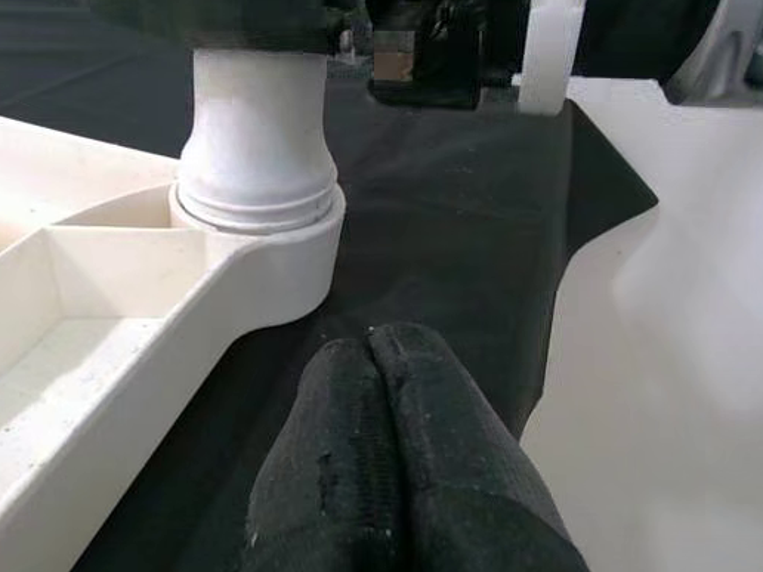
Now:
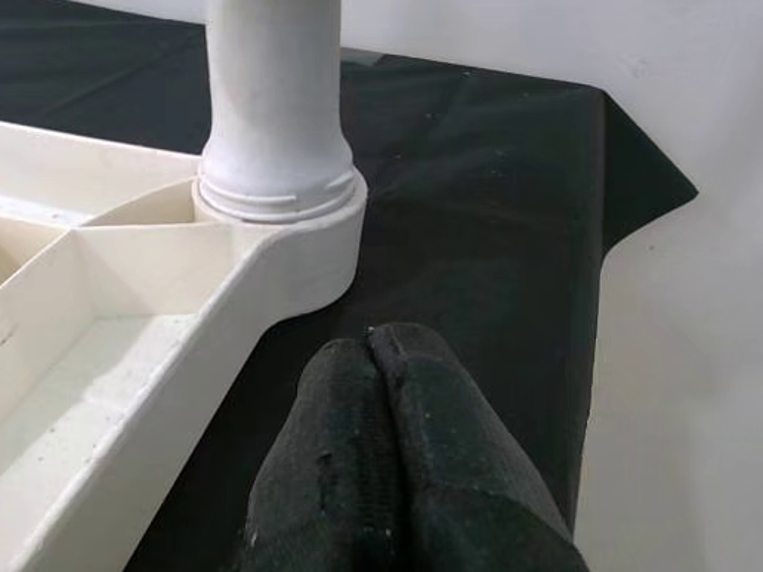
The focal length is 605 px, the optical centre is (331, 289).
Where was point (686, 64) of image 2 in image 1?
hidden
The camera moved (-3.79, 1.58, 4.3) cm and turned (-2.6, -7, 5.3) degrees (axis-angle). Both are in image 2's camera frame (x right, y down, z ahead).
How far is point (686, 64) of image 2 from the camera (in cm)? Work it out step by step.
Match in image 1: hidden, so can't triangulate
Depth by eye ≈ 41.5 cm
